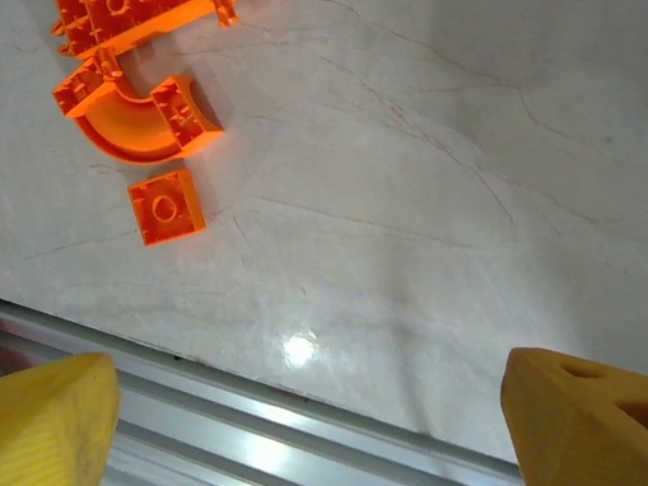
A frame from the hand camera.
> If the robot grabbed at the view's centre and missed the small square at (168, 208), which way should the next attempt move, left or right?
left
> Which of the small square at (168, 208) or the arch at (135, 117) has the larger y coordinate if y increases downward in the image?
the small square
